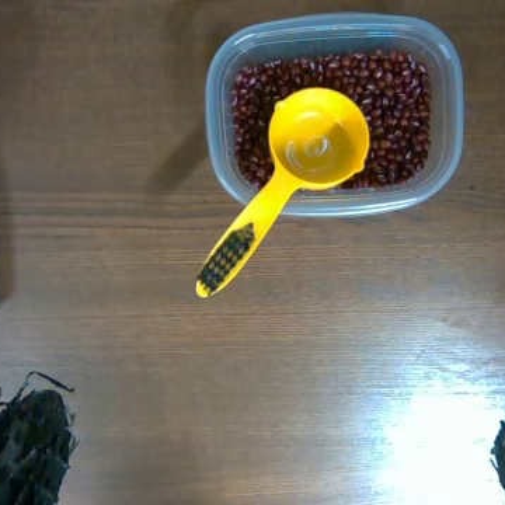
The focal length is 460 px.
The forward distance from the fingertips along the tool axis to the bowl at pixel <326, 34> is 24 cm.
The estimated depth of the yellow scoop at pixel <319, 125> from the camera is 30 cm.
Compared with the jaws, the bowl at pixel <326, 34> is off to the right.
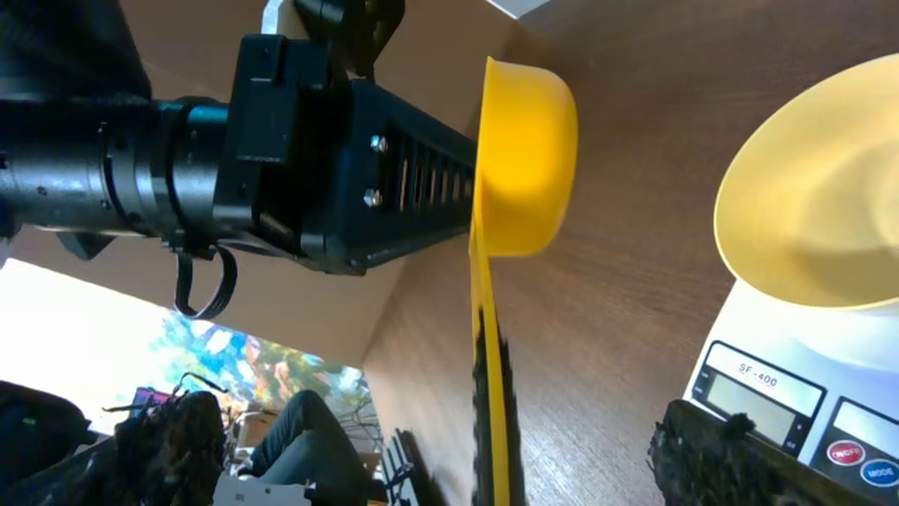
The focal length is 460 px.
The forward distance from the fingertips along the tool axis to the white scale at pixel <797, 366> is 13 cm.
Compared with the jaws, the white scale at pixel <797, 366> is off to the right.
